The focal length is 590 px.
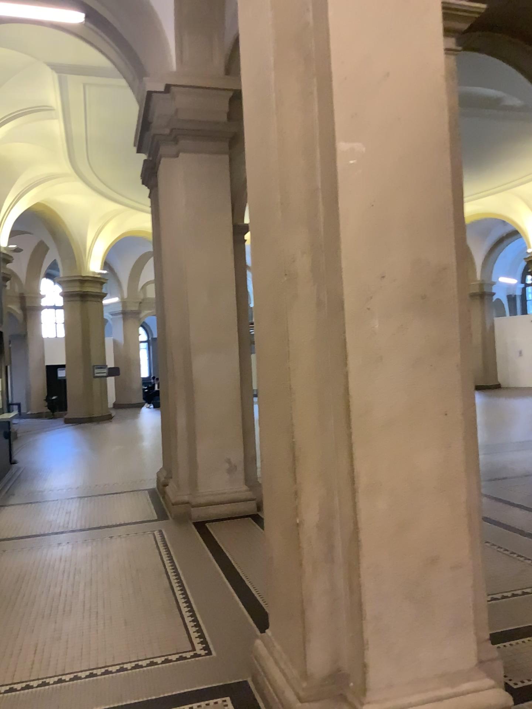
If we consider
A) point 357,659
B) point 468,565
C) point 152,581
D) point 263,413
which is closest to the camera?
point 357,659

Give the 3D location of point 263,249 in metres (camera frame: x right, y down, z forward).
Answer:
(-0.01, -0.44, 2.64)

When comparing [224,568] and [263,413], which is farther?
[224,568]

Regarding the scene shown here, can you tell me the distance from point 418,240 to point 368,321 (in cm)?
42

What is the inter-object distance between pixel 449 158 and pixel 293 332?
1.03m

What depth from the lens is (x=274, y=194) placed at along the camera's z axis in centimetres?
256

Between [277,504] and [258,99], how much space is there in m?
1.83

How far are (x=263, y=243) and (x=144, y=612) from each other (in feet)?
8.67

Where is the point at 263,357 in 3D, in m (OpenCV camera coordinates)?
(-0.01, 0.05, 2.70)

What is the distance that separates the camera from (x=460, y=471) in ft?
8.20

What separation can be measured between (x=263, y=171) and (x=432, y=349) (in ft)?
3.47

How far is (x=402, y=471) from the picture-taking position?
7.93ft

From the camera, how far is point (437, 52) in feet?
8.36

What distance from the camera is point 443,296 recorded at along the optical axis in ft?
8.20

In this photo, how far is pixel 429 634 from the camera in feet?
7.95

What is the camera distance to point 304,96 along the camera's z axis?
99.6 inches

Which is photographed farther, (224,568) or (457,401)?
(224,568)

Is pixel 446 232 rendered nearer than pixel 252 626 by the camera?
Yes

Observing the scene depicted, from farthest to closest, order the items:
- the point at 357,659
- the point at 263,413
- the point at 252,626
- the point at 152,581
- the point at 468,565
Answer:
the point at 152,581
the point at 252,626
the point at 263,413
the point at 468,565
the point at 357,659

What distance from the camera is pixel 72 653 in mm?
3340

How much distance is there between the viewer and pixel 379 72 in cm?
245

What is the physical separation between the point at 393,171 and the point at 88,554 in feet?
13.5

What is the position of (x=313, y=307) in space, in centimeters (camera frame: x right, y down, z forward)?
(21, -17, 253)
